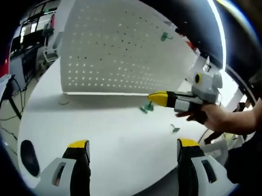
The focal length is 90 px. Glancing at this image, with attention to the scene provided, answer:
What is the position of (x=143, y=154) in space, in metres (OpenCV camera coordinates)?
(0.033, 0.167, 0.224)

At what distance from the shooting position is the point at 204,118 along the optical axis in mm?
177

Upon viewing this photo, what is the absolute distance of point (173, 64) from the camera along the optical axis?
0.397 meters

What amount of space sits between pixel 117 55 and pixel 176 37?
0.919ft

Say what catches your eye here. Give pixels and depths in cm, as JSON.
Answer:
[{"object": "white pegboard", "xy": [123, 49], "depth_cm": 25.7}, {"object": "round white table", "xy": [102, 134], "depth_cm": 23.1}]

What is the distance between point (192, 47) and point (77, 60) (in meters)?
5.090

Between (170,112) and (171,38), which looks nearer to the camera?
(171,38)

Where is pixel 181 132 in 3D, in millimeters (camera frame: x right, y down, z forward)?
(240, 162, 355)

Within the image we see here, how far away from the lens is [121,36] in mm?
220

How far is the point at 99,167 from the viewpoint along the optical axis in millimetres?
156

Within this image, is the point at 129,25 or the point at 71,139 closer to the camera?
the point at 71,139

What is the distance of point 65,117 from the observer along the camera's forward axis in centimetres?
21.1

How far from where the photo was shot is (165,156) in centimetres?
23.7

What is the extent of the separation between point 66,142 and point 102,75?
0.254m

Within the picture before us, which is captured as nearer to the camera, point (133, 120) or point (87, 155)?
point (87, 155)

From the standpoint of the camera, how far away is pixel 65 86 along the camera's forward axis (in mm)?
252

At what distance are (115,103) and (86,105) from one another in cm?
11.8

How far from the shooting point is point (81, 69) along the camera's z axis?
242 millimetres
